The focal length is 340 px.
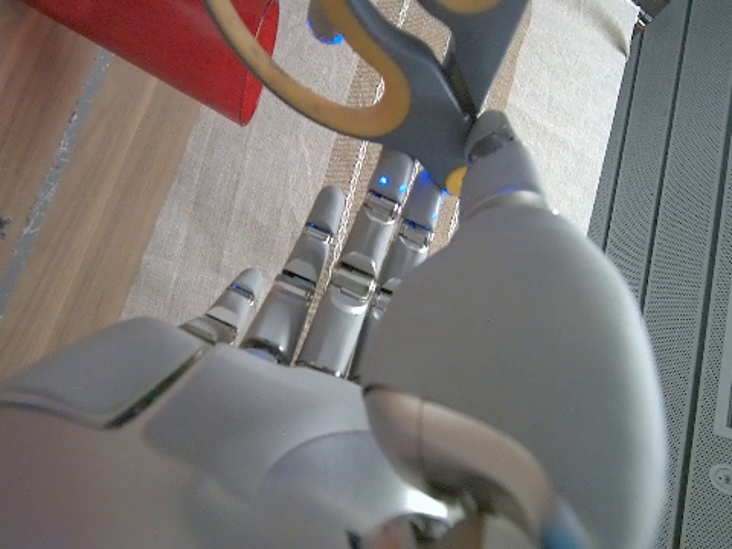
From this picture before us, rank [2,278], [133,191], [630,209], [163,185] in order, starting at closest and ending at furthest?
1. [2,278]
2. [133,191]
3. [163,185]
4. [630,209]

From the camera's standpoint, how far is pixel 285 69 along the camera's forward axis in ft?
2.00

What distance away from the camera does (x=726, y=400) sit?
0.99 metres

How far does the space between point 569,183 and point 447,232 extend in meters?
0.34

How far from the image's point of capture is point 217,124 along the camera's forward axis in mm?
565

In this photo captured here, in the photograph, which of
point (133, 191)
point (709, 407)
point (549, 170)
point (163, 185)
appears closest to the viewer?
point (133, 191)

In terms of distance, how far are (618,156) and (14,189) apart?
1.97 meters

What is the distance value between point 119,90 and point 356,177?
368 millimetres

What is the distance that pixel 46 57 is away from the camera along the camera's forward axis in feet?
0.76

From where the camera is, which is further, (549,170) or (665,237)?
(665,237)

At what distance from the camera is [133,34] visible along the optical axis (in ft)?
0.65

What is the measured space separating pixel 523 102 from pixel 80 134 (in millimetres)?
778

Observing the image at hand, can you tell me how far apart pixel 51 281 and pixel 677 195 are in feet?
5.78

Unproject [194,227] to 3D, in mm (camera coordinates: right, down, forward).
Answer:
(-273, -67, 543)

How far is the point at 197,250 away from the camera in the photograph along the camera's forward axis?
54.1 centimetres

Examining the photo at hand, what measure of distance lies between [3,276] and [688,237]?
170.3 cm

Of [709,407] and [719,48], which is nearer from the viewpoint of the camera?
[709,407]

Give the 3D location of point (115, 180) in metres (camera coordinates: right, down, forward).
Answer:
(-0.268, -0.092, 0.367)

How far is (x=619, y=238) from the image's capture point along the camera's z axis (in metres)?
1.42

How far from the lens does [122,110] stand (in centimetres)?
34.3

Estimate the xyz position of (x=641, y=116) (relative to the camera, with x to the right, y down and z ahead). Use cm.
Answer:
(120.9, -63.8, 151.1)

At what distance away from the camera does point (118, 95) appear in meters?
0.33

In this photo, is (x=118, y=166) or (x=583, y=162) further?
(x=583, y=162)
